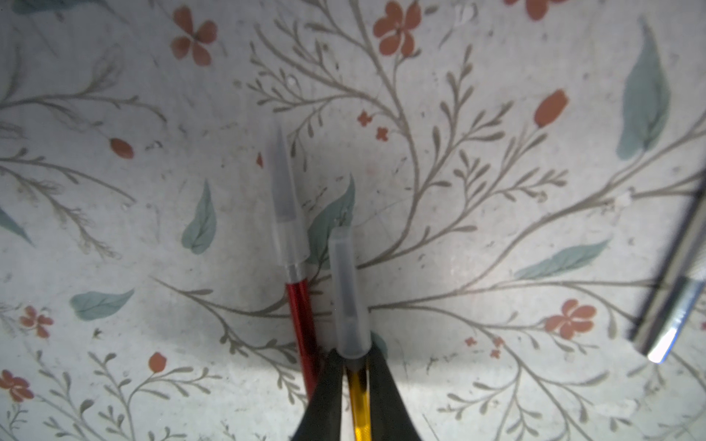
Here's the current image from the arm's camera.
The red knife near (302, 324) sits 3 inches from the camera.
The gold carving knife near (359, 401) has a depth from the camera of 4 inches.
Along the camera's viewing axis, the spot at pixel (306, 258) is 3 inches out.
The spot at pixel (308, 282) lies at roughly 3 inches from the camera.
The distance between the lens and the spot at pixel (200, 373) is 4 inches.
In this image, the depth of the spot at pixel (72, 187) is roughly 3 inches.
